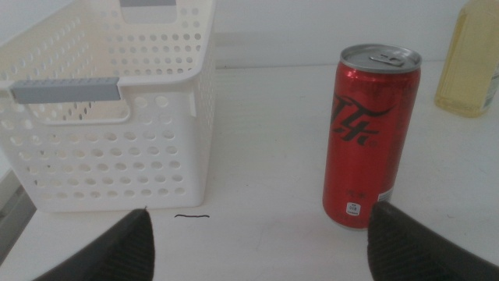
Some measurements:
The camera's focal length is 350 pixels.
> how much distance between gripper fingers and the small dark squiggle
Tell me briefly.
My estimate: 8.4 inches.
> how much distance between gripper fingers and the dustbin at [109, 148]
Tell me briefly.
My estimate: 7.5 inches.
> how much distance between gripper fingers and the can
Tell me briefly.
My estimate: 6.1 inches.
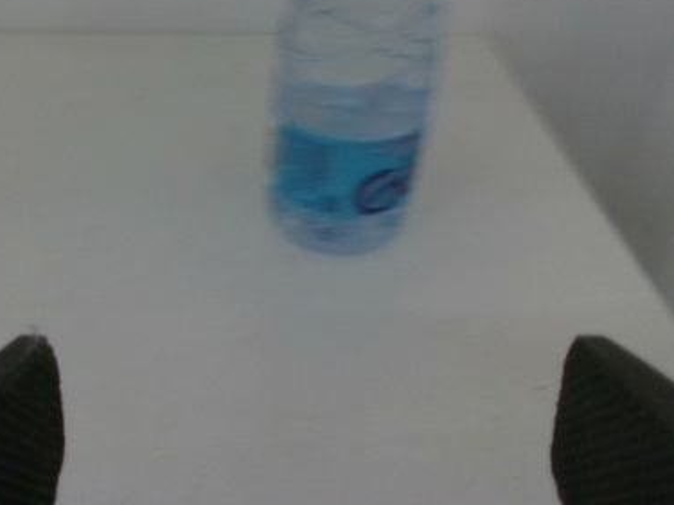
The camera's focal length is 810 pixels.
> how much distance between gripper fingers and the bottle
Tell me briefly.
My estimate: 7.8 inches.
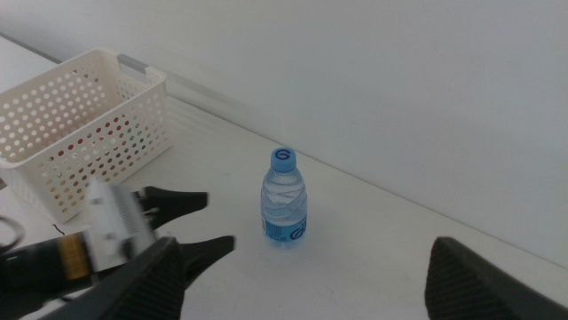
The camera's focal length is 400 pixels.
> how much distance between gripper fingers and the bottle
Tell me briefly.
My estimate: 15.6 inches.
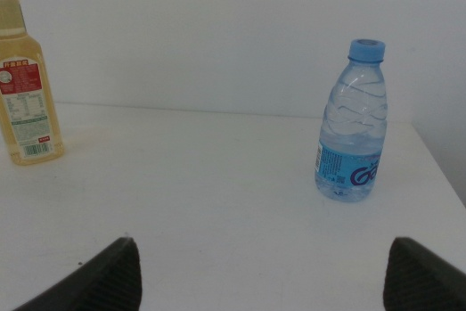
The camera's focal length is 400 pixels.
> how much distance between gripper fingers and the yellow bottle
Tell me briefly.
My estimate: 16.3 inches.
